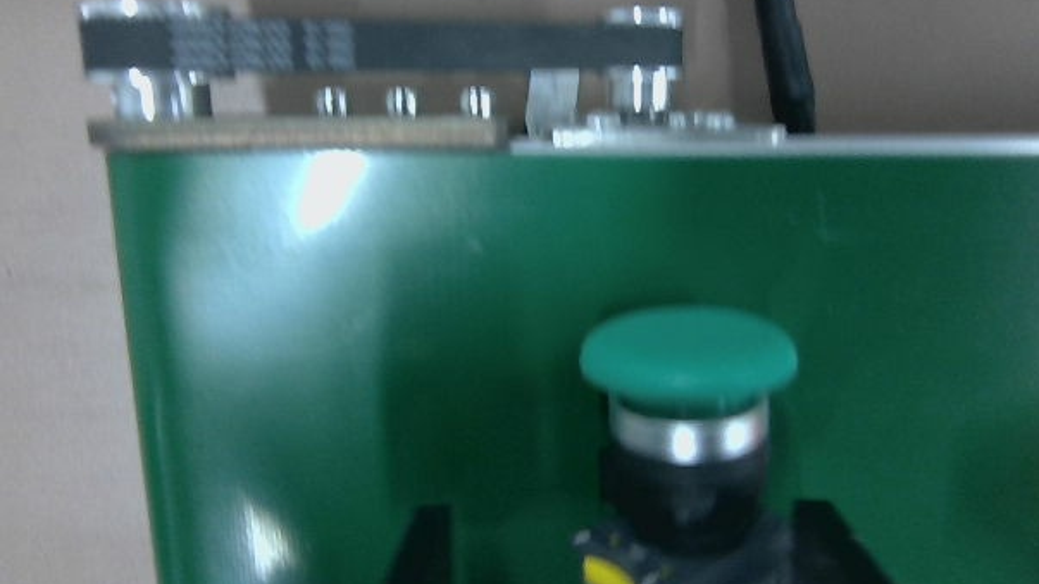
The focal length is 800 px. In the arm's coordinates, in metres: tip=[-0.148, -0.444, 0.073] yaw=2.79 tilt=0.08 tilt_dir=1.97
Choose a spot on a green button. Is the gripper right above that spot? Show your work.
Green button: pixel (667, 360)
Where the gripper would land: (618, 539)
Gap right in the image ≈ 0.009 m
Gap up in the image ≈ 0.039 m
Image right, in the arm's axes = (cos(yaw), sin(yaw)) = (cos(2.79), sin(2.79)) = (-0.939, 0.344)
Image up, in the arm's axes = (-sin(yaw), cos(yaw)) = (-0.344, -0.939)
Move = gap right * image right + gap up * image up = 0.009 * (-0.939, 0.344) + 0.039 * (-0.344, -0.939) = (-0.022, -0.034) m
Goal = tip + move = (-0.148, -0.444) + (-0.022, -0.034) = (-0.170, -0.478) m
Length of the move = sqrt((-0.022)^2 + (-0.034)^2) = 0.040 m
Lined up (within 0.02 m)? 0.040 >= 0.02, so no
